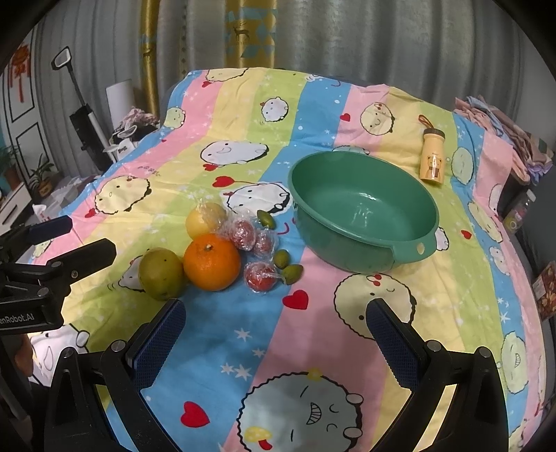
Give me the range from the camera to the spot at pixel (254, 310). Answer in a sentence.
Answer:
The spot at pixel (254, 310) sits about 21.2 centimeters away.
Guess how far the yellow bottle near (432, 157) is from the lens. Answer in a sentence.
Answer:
The camera is 38.8 centimeters from the yellow bottle near (432, 157).
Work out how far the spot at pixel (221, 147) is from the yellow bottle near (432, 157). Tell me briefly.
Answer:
Looks like 52.8 centimeters.
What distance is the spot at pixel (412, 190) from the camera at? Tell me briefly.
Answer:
27.3 centimeters or so.
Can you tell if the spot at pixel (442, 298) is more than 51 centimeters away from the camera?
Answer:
no
